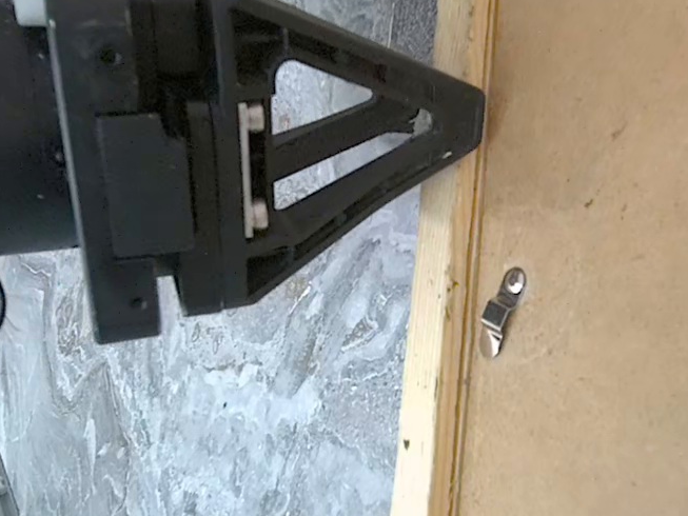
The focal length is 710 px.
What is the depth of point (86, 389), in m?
0.414
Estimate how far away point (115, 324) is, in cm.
14.2
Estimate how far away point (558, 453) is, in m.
0.168
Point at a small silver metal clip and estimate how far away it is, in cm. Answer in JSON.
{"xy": [499, 308], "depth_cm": 18.9}
